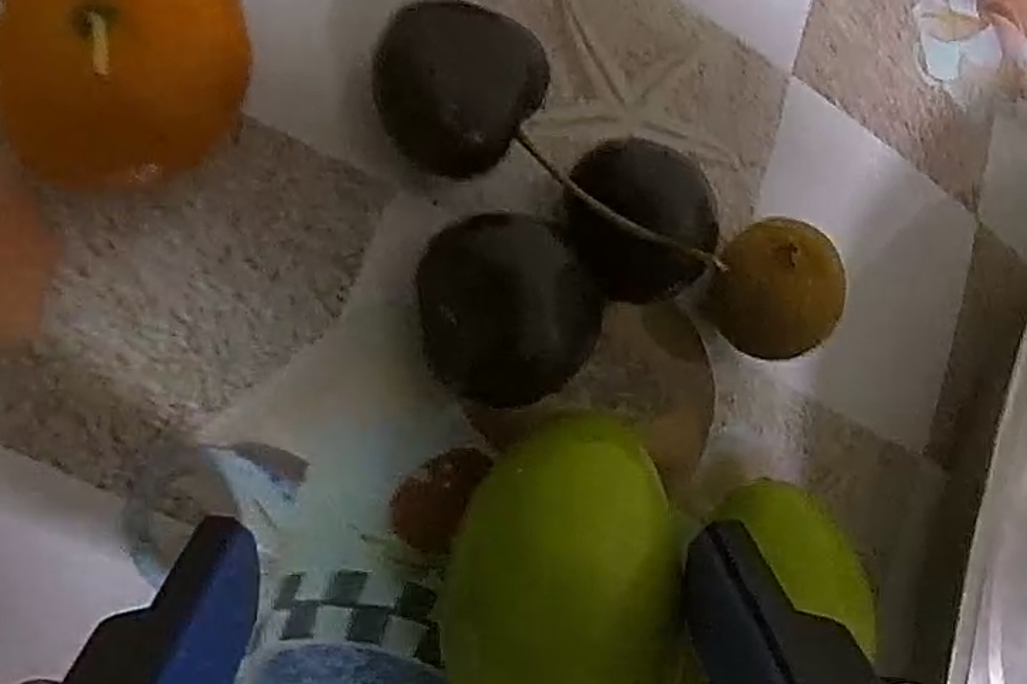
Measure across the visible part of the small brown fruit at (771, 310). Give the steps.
True size ≈ 2.6 cm
Edges: (758, 360), (797, 220)
Apparent size = sqrt((797 - 758)^2 + (360 - 220)^2) = 145 px
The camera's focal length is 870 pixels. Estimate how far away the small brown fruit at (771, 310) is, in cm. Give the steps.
Depth = focal length * true size / apparent size = 870 * 2.6 / 145 = 15.6 cm
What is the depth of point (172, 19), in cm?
10.1
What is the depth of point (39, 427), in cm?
11.7
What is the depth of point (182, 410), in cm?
12.5
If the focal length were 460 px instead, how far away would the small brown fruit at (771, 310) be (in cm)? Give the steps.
Depth = focal length * true size / apparent size = 460 * 2.6 / 145 = 8.2 cm
